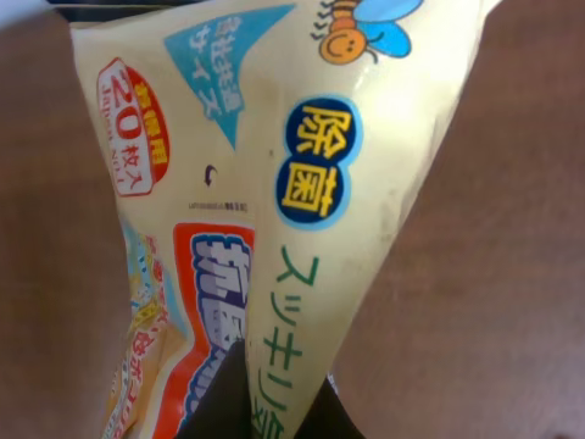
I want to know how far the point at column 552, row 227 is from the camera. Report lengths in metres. 0.22m
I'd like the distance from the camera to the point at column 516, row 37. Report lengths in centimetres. 23cm
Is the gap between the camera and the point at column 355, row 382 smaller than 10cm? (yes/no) no
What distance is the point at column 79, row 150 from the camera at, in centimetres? 32cm
